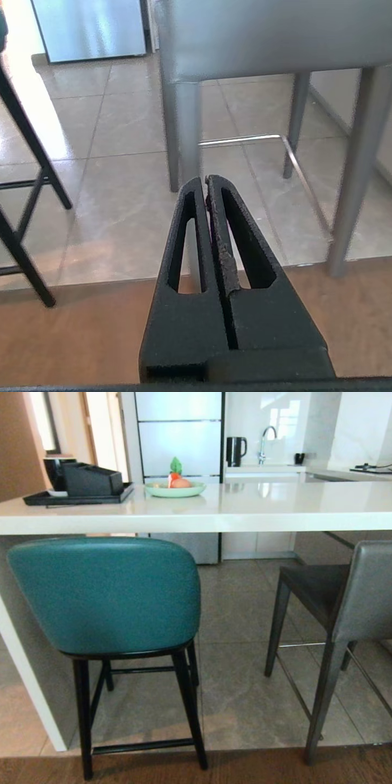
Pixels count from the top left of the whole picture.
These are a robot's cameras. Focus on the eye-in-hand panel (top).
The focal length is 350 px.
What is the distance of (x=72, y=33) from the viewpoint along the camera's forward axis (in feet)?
6.971

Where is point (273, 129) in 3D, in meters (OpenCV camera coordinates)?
(0.328, -0.280, 1.497)

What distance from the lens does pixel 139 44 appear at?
87.77 inches

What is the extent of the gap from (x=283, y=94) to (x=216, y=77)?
4.276 ft

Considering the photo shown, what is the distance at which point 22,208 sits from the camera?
3.803ft

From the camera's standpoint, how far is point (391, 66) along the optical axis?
57.9 centimetres

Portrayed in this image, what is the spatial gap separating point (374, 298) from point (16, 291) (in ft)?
2.970

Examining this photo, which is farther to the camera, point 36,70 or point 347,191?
point 36,70

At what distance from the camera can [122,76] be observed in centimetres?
203.7

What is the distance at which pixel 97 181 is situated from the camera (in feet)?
4.145

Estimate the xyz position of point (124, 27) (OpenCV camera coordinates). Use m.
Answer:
(-0.439, -1.048, 2.149)

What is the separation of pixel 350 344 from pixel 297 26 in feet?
2.143

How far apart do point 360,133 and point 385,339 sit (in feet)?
1.510

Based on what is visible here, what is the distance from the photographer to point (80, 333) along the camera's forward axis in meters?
0.810

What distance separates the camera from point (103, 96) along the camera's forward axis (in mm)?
1831

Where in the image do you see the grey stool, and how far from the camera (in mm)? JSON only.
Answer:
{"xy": [286, 33], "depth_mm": 523}

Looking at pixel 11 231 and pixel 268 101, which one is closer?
pixel 11 231

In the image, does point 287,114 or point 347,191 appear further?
point 287,114
